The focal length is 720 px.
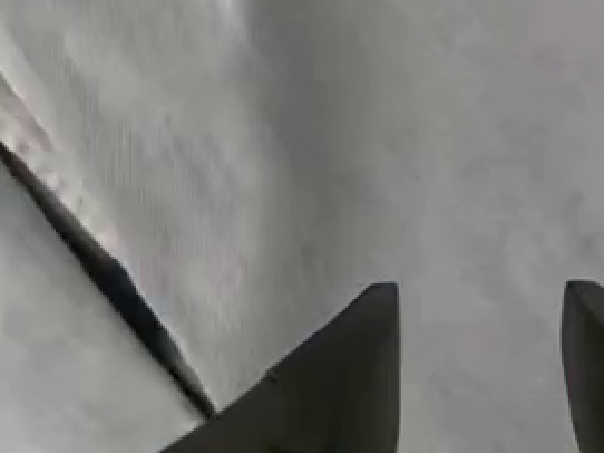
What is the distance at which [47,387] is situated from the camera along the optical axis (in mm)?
206

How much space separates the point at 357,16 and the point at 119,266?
0.283 ft

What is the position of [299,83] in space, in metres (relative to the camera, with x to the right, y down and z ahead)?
(0.000, -0.032, 0.164)

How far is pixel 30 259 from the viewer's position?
0.194 metres

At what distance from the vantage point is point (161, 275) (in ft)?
0.609

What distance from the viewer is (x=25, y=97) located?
17.7 cm

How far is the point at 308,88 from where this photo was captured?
0.164 meters

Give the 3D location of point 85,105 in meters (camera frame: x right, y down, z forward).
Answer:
(-0.049, -0.028, 0.176)

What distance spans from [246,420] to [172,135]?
0.393ft

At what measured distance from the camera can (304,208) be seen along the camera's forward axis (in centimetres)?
17.3

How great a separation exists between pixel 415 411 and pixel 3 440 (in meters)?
0.117

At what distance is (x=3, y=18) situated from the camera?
0.566 feet

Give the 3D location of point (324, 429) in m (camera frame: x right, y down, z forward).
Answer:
(0.002, 0.017, 0.063)

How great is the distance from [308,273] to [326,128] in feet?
0.117

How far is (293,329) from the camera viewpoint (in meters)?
0.183

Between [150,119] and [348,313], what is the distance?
0.102 m

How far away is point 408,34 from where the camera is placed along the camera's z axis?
5.99 inches

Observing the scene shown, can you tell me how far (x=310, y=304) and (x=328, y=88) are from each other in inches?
2.08
